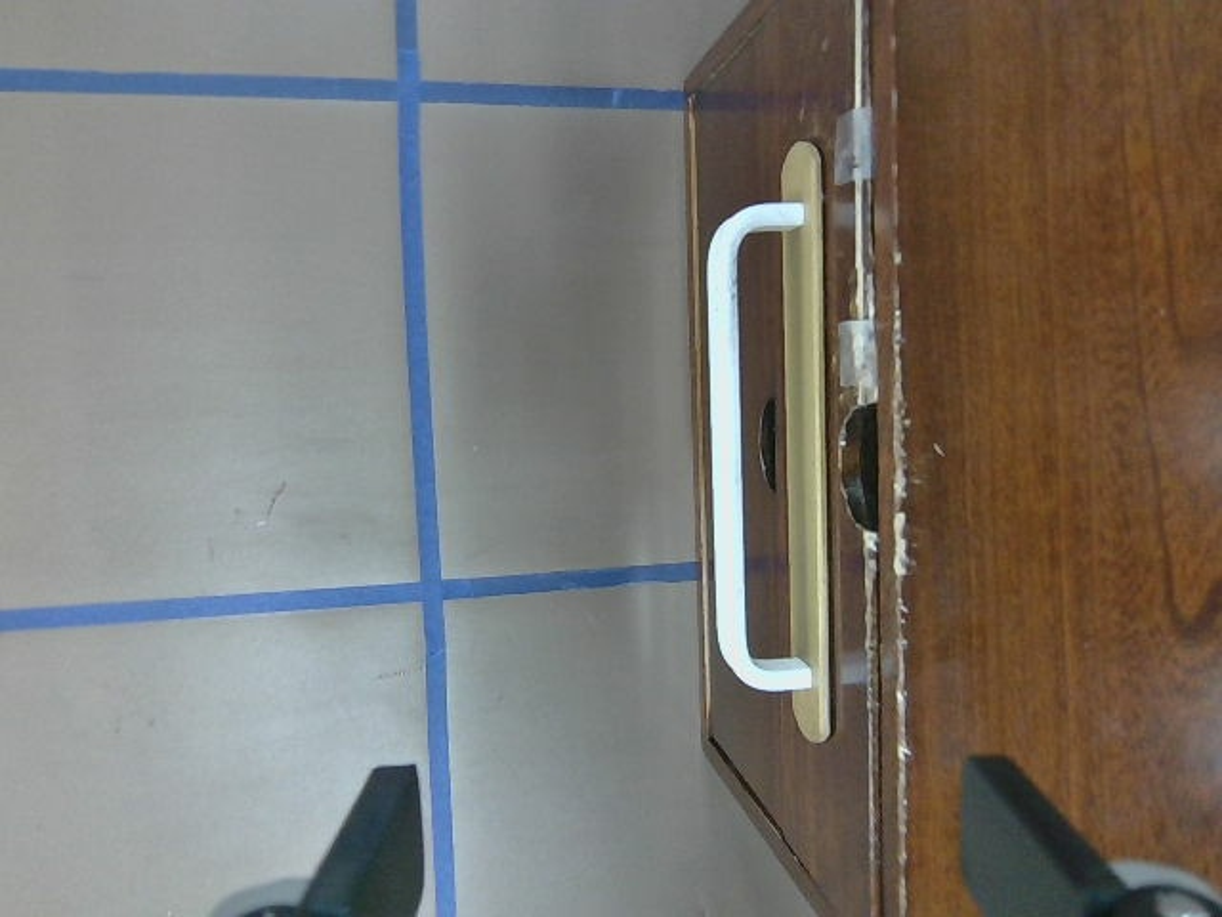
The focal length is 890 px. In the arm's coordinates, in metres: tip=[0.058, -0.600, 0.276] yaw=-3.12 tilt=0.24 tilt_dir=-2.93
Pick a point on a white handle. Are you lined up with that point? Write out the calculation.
White handle: at (791, 673)
Spot straight below the gripper: (511, 541)
Gap right in the image ≈ 0.076 m
Gap up in the image ≈ -0.025 m
Image right, in the arm's axes = (cos(yaw), sin(yaw)) = (cos(-3.12), sin(-3.12)) = (-1.000, -0.022)
Image up, in the arm's axes = (-sin(yaw), cos(yaw)) = (0.022, -1.000)
Move = gap right · image right + gap up · image up = 0.076 · (-1.000, -0.022) + (-0.025) · (0.022, -1.000) = (-0.077, 0.023) m
Target = tip + move = (0.058, -0.600) + (-0.077, 0.023) = (-0.019, -0.577) m
Length of the move = √((-0.077)² + 0.023²) = 0.080 m
Lined up (within 0.02 m)? 0.080 ≥ 0.02, so no
